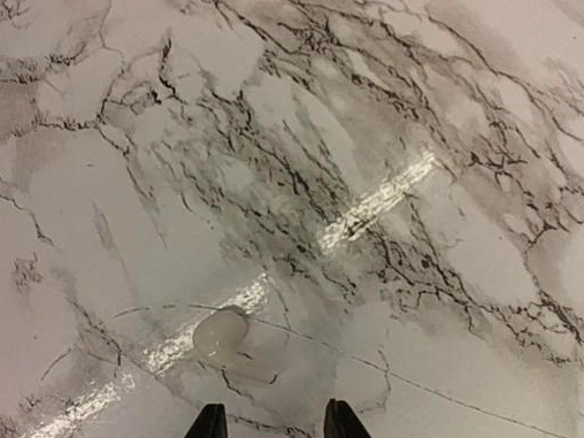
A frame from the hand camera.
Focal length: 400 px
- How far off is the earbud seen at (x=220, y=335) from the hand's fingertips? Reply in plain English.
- 4.7 cm.
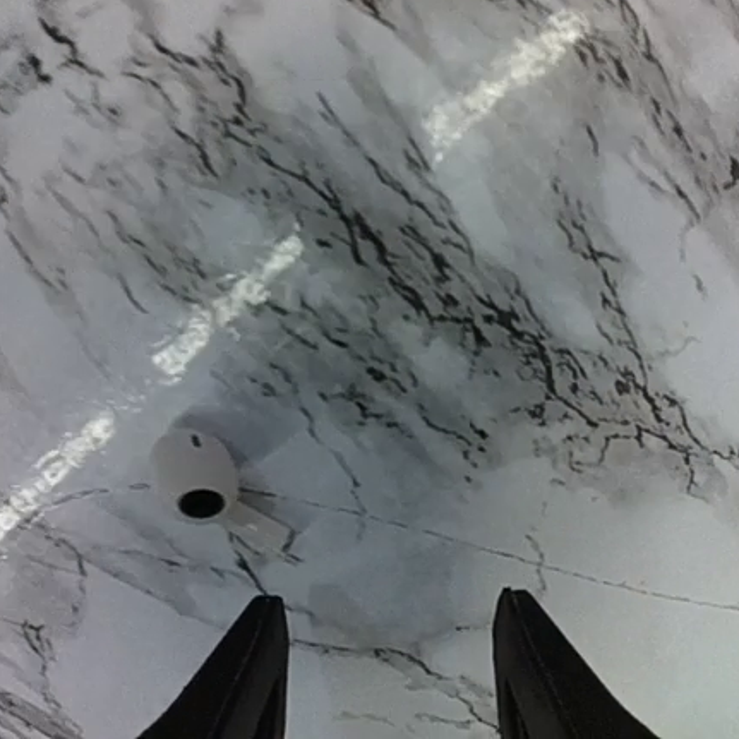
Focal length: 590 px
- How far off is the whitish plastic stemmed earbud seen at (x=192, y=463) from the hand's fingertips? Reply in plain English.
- 4.4 cm.
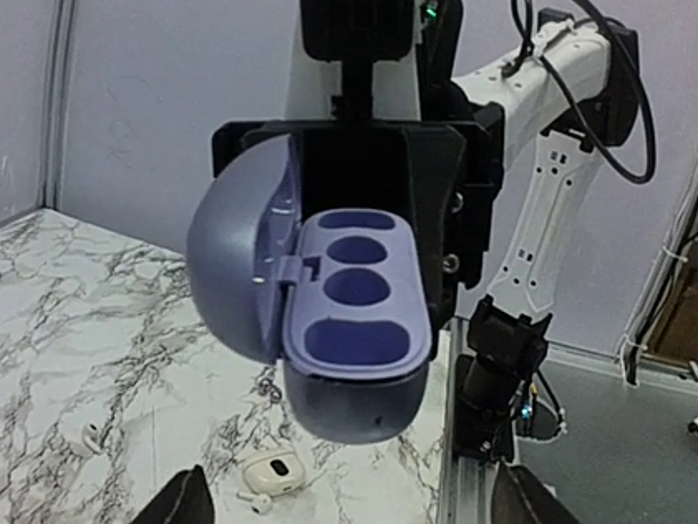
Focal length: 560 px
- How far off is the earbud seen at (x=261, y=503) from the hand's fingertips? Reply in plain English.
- 38.9 cm.
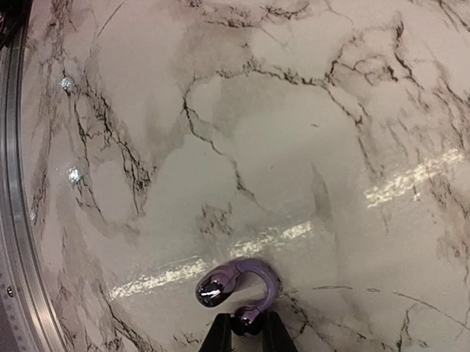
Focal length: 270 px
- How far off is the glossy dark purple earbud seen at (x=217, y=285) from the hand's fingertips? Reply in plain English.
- 2.1 cm.
